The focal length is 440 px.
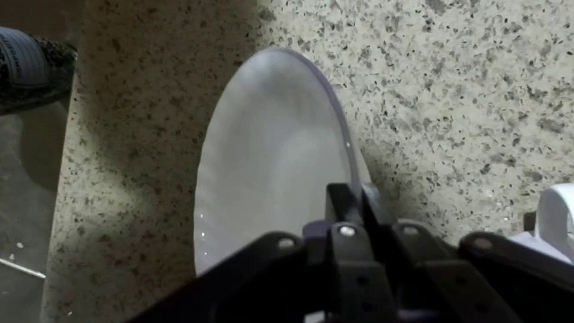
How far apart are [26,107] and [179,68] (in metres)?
0.204

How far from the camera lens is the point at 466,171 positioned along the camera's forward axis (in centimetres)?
30.1

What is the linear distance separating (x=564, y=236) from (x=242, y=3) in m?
0.240

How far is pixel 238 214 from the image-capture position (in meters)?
0.250

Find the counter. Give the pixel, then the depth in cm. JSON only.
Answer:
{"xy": [484, 68], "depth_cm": 28.7}

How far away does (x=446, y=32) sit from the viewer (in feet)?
0.941

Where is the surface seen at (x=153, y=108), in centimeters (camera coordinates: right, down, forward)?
(-10.1, -4.0, 32.9)

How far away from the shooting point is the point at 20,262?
560 millimetres

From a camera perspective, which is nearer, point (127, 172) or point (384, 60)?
point (384, 60)

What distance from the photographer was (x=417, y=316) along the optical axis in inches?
3.81

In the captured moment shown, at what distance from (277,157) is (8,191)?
0.473 meters

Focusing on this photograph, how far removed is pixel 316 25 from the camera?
0.299 m

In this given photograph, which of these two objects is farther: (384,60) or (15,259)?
(15,259)

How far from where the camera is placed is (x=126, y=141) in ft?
1.108

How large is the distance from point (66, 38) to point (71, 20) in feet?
0.067

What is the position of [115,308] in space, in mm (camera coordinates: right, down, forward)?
(-147, 126, 371)

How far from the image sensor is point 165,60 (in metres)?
0.320

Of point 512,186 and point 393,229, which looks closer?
point 393,229

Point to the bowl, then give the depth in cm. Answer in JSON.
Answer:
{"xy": [268, 145], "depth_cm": 23.3}
